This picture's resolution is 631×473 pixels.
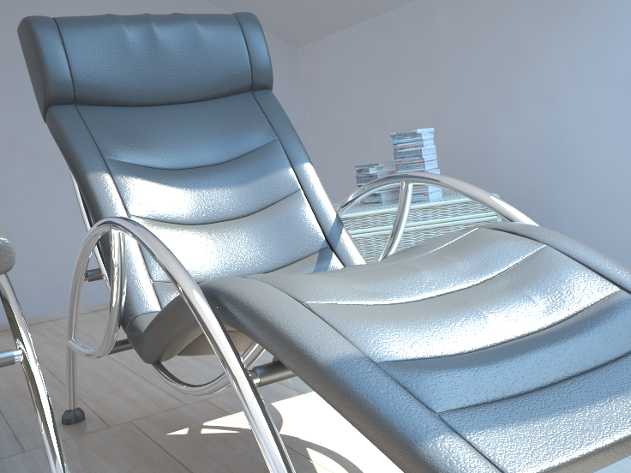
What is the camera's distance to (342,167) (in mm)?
4992

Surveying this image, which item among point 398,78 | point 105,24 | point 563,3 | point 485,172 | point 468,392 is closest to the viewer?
point 468,392

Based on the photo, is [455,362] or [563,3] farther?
[563,3]

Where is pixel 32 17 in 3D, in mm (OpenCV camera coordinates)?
(-808, -625, 2187)

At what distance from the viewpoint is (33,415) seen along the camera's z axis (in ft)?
8.54

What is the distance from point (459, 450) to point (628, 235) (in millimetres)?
2522

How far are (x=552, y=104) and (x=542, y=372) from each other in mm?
2528

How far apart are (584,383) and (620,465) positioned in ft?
2.23

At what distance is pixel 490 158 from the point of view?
377 cm

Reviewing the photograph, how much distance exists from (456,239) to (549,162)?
2.05 metres

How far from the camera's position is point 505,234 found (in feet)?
4.93

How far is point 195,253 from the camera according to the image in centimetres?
201

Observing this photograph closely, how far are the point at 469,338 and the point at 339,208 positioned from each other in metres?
1.14

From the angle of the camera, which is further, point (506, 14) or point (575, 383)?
point (506, 14)

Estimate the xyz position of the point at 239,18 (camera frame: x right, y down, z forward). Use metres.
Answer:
(-0.25, -0.71, 2.48)

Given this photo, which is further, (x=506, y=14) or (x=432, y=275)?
(x=506, y=14)

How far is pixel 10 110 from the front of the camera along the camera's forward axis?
4.36 meters

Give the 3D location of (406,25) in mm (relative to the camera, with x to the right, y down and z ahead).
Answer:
(502, -1161, 4167)

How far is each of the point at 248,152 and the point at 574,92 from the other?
1673 millimetres

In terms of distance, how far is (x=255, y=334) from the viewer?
1.16m

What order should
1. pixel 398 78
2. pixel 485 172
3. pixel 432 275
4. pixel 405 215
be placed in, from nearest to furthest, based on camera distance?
pixel 432 275, pixel 405 215, pixel 485 172, pixel 398 78

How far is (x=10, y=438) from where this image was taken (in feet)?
7.82

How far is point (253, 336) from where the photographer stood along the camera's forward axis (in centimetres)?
117
